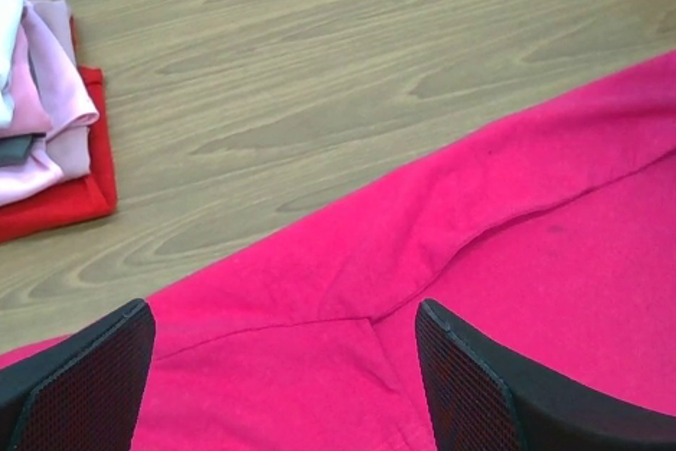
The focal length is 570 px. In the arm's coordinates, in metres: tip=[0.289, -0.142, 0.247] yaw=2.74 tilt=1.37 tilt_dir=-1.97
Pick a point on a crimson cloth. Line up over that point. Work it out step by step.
Crimson cloth: at (587, 228)
Where the gripper would land: (297, 447)
Error right in the picture: about 0.214 m
Error up in the picture: about 0.153 m
Picture right, in the arm's axes = (cos(yaw), sin(yaw)) = (cos(2.74), sin(2.74)) = (-0.920, 0.391)
Picture up, in the arm's axes = (-sin(yaw), cos(yaw)) = (-0.391, -0.920)
Move = error right * picture right + error up * picture up = 0.214 * (-0.920, 0.391) + 0.153 * (-0.391, -0.920) = (-0.257, -0.057) m
New position = tip + move = (0.289, -0.142) + (-0.257, -0.057) = (0.032, -0.199) m
Distance to move = sqrt((-0.257)^2 + (-0.057)^2) = 0.263 m
Already lined up (within 0.02 m)? 0.263 >= 0.02, so no
